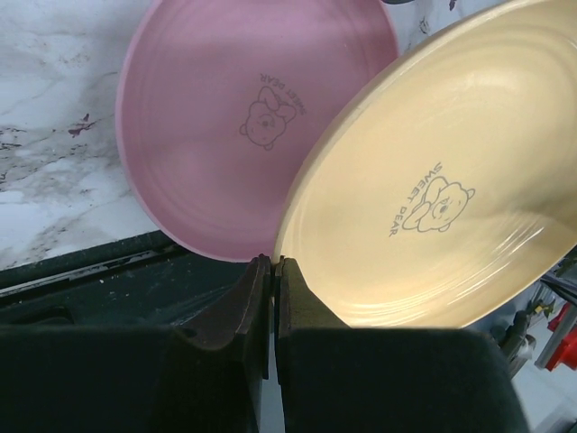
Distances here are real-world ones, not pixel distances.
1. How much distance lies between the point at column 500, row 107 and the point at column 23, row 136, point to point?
0.238 metres
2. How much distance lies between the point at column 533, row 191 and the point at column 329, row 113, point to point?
0.144 metres
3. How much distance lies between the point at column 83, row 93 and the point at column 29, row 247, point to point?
0.096 metres
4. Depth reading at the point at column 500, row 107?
0.169 metres
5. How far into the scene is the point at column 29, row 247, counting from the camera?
0.204 metres
